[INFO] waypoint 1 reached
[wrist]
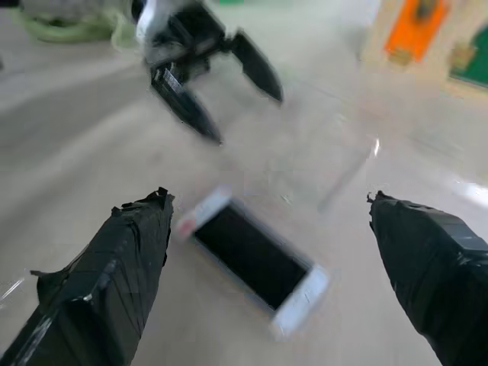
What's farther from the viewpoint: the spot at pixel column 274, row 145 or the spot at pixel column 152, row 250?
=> the spot at pixel column 274, row 145
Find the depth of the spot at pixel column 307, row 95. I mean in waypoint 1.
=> 36.2cm
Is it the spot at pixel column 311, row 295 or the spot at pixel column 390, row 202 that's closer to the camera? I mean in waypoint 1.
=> the spot at pixel column 390, row 202
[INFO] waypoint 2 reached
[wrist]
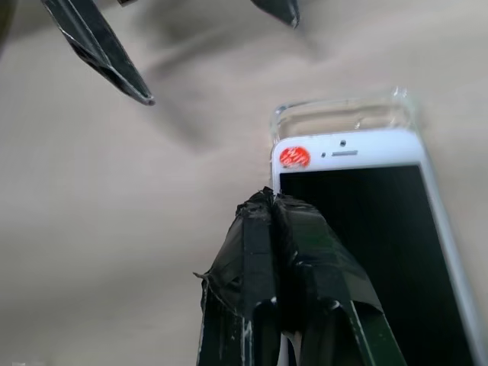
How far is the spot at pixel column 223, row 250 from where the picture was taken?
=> 7.0cm
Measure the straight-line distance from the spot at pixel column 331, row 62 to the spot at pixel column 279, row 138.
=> 5.0cm
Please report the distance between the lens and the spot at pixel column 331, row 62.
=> 15.0cm
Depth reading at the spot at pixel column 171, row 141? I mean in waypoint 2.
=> 14.8cm
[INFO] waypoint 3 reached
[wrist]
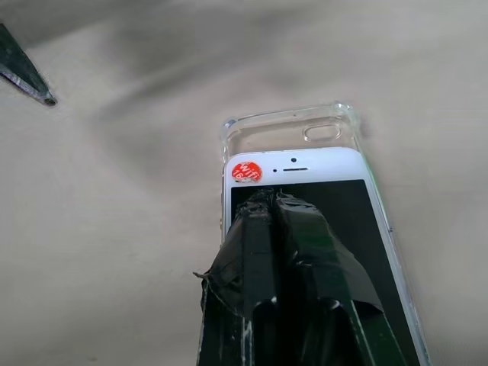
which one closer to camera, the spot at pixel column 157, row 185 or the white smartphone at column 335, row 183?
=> the white smartphone at column 335, row 183
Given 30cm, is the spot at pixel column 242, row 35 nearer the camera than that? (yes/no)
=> yes
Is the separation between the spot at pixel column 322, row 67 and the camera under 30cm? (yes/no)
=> yes
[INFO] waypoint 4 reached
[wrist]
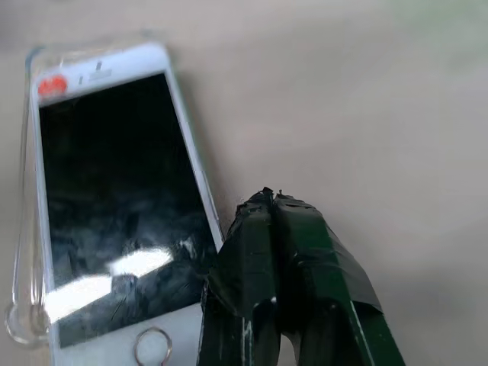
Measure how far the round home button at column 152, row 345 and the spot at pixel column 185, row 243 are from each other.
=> 3.2cm
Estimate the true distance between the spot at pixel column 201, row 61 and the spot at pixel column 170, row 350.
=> 12.0cm
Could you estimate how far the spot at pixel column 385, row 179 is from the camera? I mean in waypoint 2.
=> 11.9cm
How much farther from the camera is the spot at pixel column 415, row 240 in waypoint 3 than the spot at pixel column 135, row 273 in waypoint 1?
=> 3.3cm
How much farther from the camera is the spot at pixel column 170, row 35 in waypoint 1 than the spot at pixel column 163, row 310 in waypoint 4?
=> 14.8cm
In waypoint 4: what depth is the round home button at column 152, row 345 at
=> 9.0cm
